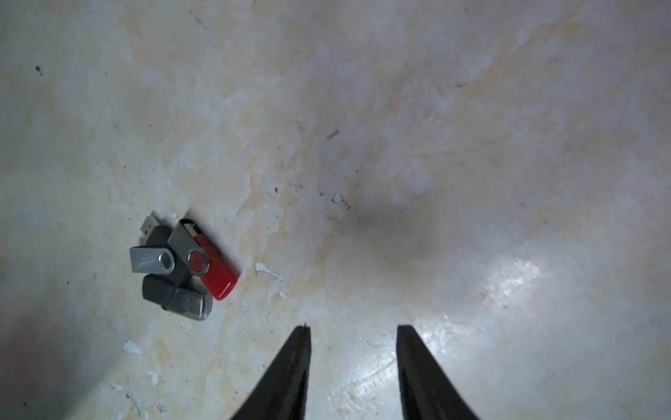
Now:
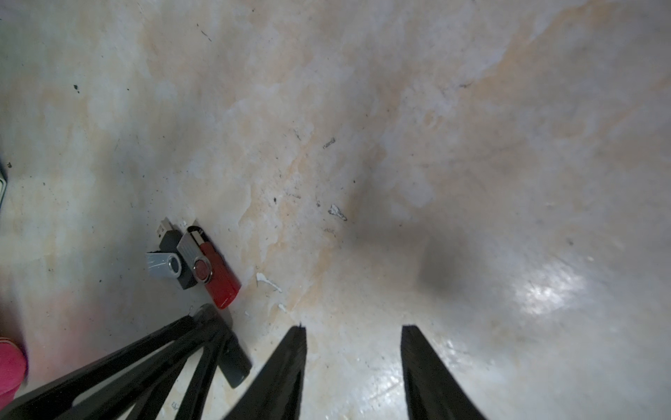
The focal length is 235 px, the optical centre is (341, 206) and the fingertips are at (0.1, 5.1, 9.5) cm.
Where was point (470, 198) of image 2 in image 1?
[463, 185]
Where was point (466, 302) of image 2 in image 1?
[459, 278]
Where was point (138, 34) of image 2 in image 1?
[119, 16]
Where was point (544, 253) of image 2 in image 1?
[525, 231]
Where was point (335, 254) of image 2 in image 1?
[338, 240]
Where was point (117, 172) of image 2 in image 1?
[92, 163]
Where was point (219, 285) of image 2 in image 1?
[216, 276]
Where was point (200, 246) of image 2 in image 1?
[195, 238]
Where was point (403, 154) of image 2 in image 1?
[403, 145]
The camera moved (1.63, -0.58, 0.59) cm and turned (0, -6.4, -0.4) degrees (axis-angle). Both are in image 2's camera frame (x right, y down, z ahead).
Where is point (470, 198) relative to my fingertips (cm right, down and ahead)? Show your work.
Same point in image 1: (463, 185)
Lens distortion: small
Corrected for the turn = (463, 185) rotated by (0, 6.4, 0.4) degrees = (499, 185)
Disparity in x = 499 − 470 = 29 px
Pixels from centre = 499 − 341 = 158 px
Depth = (focal length × move right − pixels from centre × move ahead) ÷ disparity = (235 × 1.63 − 158 × 0.59) ÷ 29 = (383.05 − 93.22) ÷ 29 = 289.83 ÷ 29 = 10.0 cm
Right of the camera = (x − centre x) × depth ÷ focal length = (470 − 341) × 10.0 ÷ 235 = 5.5 cm
Down from the camera = (y − centre y) × depth ÷ focal length = (198 − 206) × 10.0 ÷ 235 = -0.3 cm
From the fingertips = (right, down, depth) − fingertips = (5.5, -0.3, 10.0) − (0.1, 5.1, 9.5) = (5.4, -5.4, 0.5) cm
Between the fingers? no
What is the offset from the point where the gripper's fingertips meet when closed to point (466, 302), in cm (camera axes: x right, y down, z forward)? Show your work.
Same point in image 1: (459, 278)
Lens distortion: small
Corrected for the turn = (459, 278) rotated by (0, 6.4, 0.4) degrees = (493, 284)
Disparity in x = 493 − 466 = 27 px
Pixels from centre = 493 − 341 = 152 px
Depth = (focal length × move right − pixels from centre × move ahead) ÷ disparity = (235 × 1.63 − 152 × 0.59) ÷ 27 = (383.05 − 89.68) ÷ 27 = 293.37 ÷ 27 = 10.9 cm
Right of the camera ≈ 5.8 cm
Down from the camera ≈ 4.2 cm
From the fingertips = (right, down, depth) − fingertips = (5.8, 4.2, 10.9) − (0.1, 5.1, 9.5) = (5.7, -0.9, 1.4) cm
Between the fingers? no
